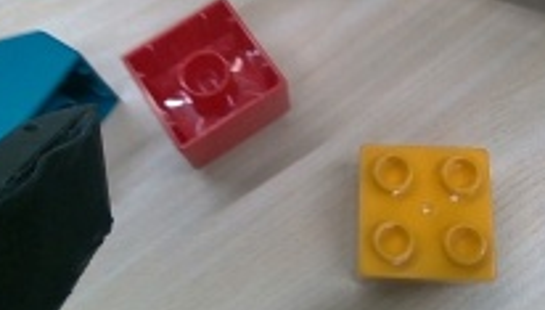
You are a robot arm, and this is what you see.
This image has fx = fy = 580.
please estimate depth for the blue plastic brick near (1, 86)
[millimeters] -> It's roughly 142 mm from the lens.
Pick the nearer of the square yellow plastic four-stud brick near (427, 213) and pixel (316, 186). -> The square yellow plastic four-stud brick near (427, 213) is nearer the lens.
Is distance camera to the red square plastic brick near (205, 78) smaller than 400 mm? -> yes
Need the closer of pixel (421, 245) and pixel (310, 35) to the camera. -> It looks like pixel (421, 245) is nearer.
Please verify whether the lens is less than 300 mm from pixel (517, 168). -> yes
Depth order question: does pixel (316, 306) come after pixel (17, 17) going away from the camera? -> no
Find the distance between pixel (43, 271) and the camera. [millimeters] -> I'd say 78 mm.
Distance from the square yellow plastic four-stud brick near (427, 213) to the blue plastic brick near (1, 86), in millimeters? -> approx 107 mm
